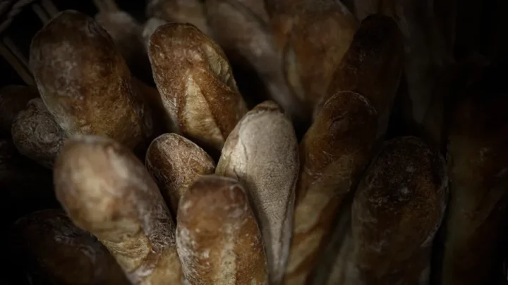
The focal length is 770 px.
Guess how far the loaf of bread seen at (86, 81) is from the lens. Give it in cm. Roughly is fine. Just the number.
65
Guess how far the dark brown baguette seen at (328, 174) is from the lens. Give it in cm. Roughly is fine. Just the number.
70
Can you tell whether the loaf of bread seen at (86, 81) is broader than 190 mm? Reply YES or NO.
NO.
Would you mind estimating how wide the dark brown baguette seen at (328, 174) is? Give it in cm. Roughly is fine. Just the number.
5
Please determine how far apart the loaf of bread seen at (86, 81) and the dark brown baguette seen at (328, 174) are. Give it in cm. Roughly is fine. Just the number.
23
